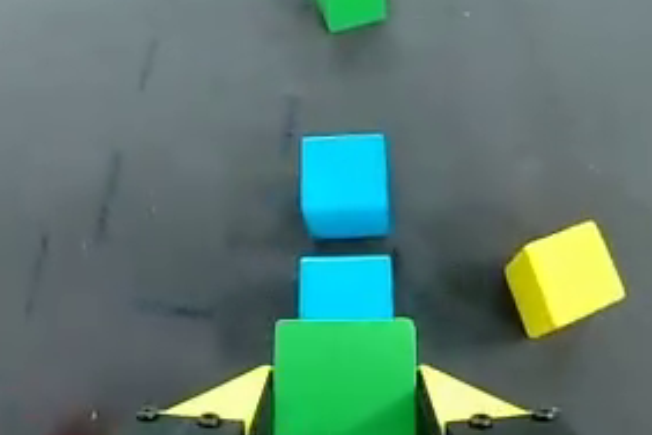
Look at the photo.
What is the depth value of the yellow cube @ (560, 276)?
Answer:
15.1 cm.
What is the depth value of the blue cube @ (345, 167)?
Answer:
17.6 cm.
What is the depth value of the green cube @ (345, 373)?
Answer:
9.7 cm.
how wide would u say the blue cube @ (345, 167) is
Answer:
3.0 cm.
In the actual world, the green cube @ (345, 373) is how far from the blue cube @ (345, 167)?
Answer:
9.1 cm.
